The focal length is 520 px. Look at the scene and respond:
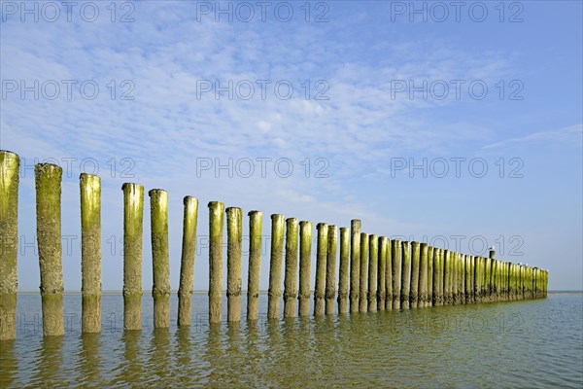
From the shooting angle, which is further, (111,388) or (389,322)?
(389,322)

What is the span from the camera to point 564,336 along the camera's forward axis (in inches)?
495

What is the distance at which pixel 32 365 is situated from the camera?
6.62 m

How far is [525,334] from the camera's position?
12.4m

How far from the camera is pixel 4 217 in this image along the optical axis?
7910 mm

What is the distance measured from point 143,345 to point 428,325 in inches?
286

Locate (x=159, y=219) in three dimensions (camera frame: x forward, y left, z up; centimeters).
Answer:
(995, 254, -48)

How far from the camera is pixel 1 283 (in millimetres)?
7883

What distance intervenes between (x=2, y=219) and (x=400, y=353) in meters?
6.58

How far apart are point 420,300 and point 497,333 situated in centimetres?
658

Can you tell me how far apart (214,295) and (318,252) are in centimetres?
397

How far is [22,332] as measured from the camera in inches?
399

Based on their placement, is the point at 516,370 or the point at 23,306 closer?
the point at 516,370

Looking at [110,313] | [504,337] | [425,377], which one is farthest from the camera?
[110,313]

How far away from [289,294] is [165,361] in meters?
6.17

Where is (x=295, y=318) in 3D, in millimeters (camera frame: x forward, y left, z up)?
(13031, -110, -3129)

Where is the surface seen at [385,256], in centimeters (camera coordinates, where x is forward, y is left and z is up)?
(1642, -298, -196)

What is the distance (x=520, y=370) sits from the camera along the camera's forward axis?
25.3ft

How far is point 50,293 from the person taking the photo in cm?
841

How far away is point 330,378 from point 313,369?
545 mm

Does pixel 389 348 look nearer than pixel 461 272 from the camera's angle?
Yes

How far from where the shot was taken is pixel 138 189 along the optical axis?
9555 millimetres

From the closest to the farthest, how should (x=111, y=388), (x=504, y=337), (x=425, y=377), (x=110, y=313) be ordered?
(x=111, y=388), (x=425, y=377), (x=504, y=337), (x=110, y=313)
